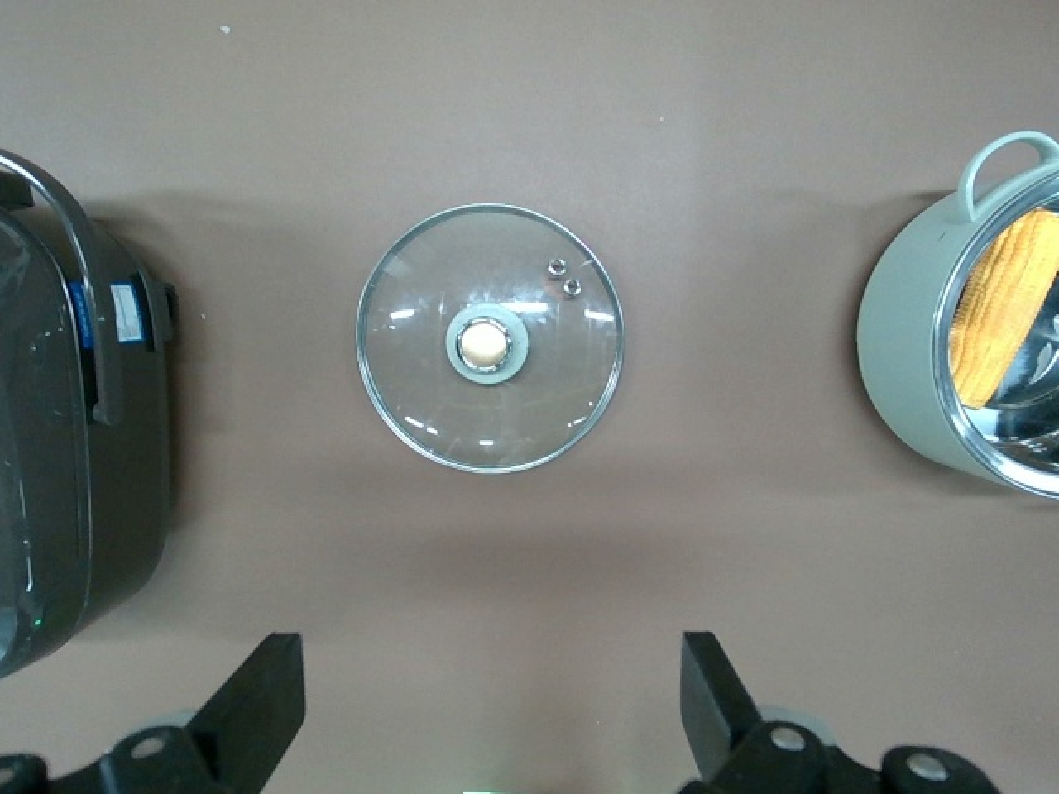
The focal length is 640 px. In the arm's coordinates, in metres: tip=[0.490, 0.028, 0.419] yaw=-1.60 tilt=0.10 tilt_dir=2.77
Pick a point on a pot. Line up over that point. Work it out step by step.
Pot: at (907, 358)
Spot straight below the gripper: (539, 386)
Gap right in the image ~ 0.279 m
Gap up in the image ~ 0.033 m
Image right, in the arm's axes = (cos(yaw), sin(yaw)) = (cos(-1.60), sin(-1.60)) = (-0.029, -1.000)
Image up, in the arm's axes = (-sin(yaw), cos(yaw)) = (1.000, -0.029)
Move = gap right * image right + gap up * image up = 0.279 * (-0.029, -1.000) + 0.033 * (1.000, -0.029) = (0.025, -0.280) m
Goal = tip + move = (0.490, 0.028) + (0.025, -0.280) = (0.515, -0.252) m
Distance to move = sqrt(0.025**2 + (-0.280)**2) = 0.281 m
Lined up before the move (within 0.02 m)? 0.281 >= 0.02, so no
